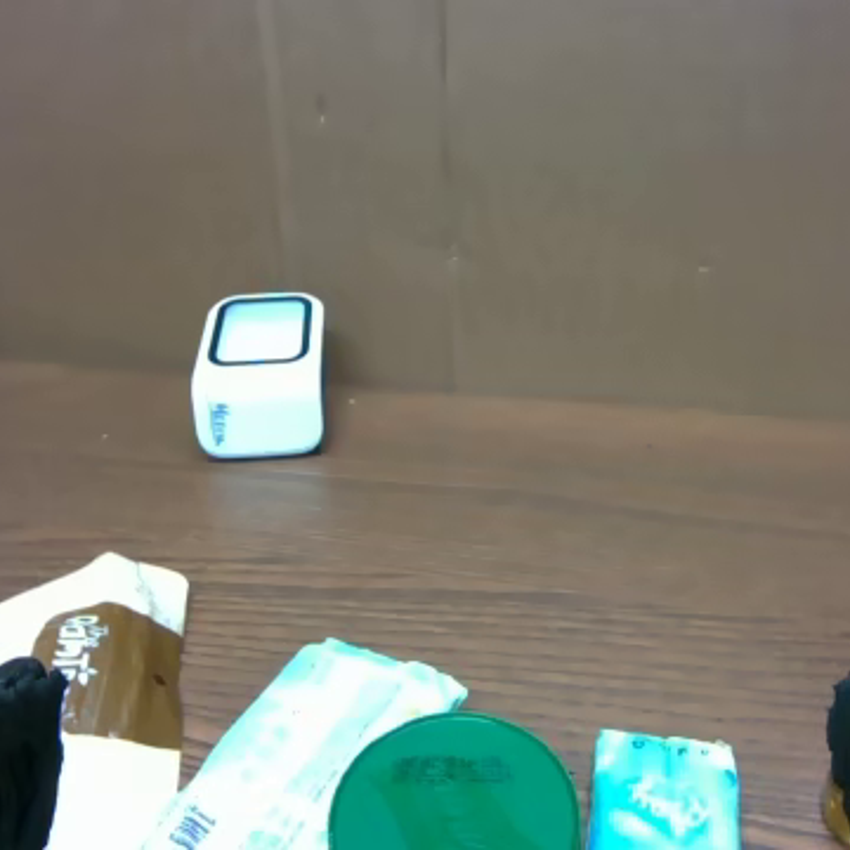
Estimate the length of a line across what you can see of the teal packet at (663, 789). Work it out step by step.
Physical size ≈ 5.0 cm
Endpoints: (593, 789), (737, 789)
Apparent size = 737 − 593 = 144 px
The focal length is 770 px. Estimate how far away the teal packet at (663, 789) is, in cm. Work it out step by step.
Distance = focal length × physical size / apparent size = 770 × 5.0 / 144 = 26.7 cm
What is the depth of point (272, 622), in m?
0.388
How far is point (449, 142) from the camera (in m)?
0.569
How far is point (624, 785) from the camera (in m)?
0.266
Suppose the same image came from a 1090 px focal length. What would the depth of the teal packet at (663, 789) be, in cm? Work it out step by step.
Distance = focal length × physical size / apparent size = 1090 × 5.0 / 144 = 37.8 cm
